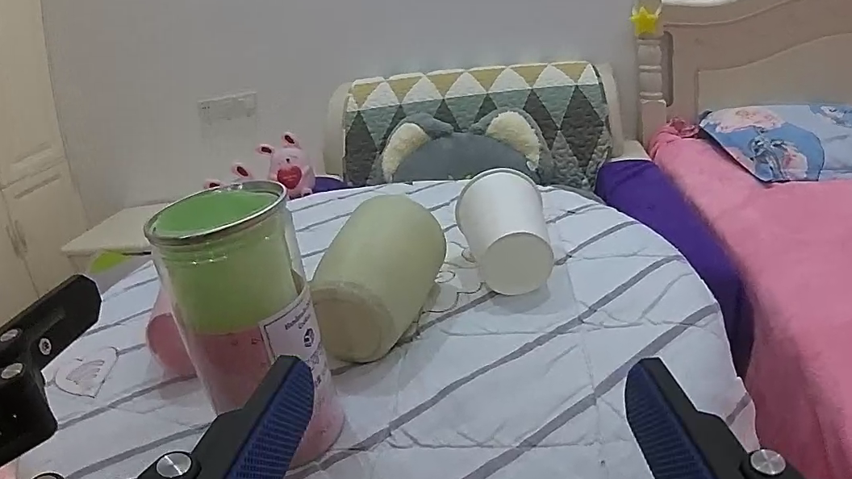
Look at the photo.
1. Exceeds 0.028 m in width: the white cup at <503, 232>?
yep
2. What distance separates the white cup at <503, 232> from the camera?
34 cm
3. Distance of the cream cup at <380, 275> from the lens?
29 cm
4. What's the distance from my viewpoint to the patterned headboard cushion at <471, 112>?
118 cm
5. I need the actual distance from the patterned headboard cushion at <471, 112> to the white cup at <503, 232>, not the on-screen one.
89 cm
